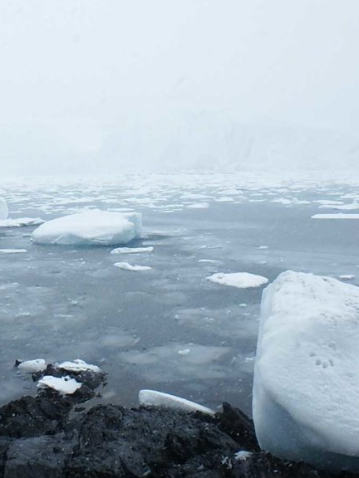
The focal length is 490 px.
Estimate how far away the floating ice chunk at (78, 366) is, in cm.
369.3
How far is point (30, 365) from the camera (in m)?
3.73
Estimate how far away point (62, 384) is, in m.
3.41
